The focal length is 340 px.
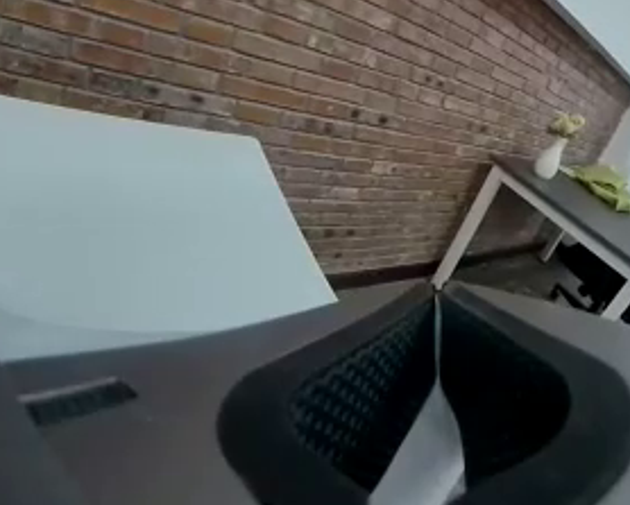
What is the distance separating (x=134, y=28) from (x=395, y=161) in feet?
2.95

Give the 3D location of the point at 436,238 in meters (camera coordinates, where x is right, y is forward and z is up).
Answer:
(0.574, 1.628, 0.046)

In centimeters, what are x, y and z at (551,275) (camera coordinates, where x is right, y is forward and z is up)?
(158.0, 207.2, -26.3)

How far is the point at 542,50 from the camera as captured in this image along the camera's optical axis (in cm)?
103.2

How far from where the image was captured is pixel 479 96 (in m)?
1.10

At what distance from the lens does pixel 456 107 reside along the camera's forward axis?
1.10 metres

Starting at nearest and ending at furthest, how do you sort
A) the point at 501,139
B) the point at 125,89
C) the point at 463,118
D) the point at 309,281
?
the point at 309,281, the point at 125,89, the point at 463,118, the point at 501,139

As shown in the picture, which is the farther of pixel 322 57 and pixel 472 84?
pixel 472 84

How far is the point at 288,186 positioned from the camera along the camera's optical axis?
1.12 metres

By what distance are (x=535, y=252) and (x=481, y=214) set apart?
119.7 cm

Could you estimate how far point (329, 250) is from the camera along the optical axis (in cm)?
139.7

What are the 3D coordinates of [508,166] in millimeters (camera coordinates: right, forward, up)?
(799, 1255, 327)

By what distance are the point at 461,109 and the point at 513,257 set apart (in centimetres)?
142.5

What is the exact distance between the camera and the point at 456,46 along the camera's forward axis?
0.92 m

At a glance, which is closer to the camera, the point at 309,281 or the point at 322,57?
the point at 309,281

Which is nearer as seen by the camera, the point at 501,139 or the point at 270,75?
the point at 270,75

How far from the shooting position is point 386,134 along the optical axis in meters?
1.10

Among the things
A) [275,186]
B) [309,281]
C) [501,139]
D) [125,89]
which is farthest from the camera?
[501,139]

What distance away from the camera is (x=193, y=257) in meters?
0.46

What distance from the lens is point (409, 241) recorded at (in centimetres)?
155.5

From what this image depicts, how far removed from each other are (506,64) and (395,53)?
1.739 ft

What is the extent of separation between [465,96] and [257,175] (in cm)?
88.6

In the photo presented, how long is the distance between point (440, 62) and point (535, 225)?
5.192 ft
